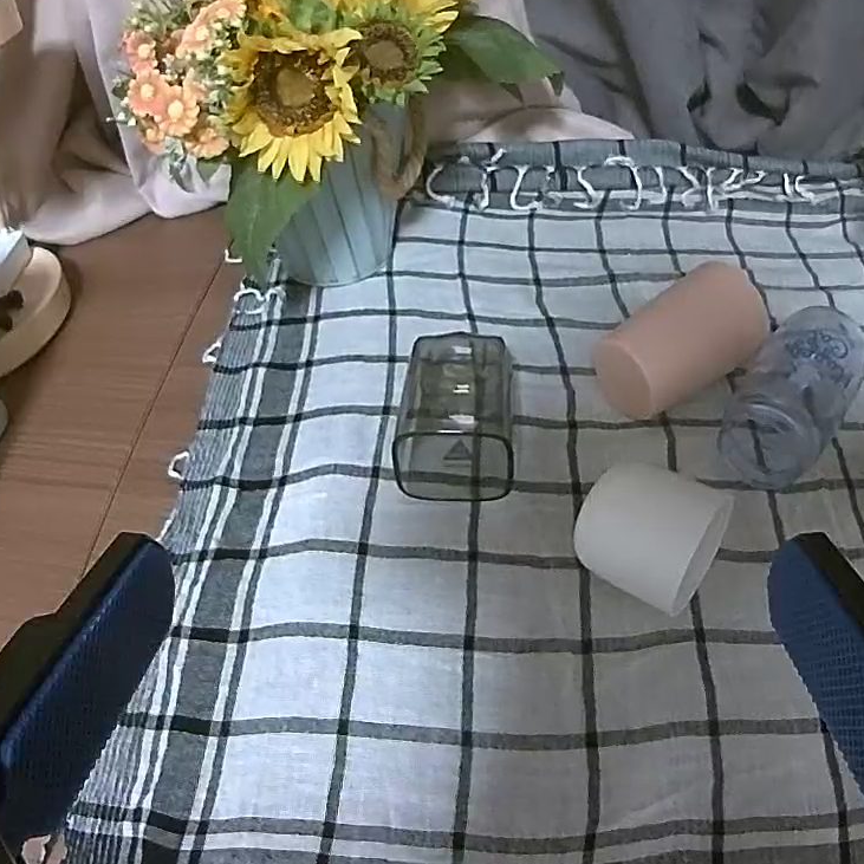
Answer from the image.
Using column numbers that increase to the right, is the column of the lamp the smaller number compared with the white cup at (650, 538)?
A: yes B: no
A
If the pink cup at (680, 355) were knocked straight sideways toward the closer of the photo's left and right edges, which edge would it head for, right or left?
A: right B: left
A
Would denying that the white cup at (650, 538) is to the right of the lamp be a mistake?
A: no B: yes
B
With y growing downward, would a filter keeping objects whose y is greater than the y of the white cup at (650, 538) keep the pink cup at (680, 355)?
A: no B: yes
A
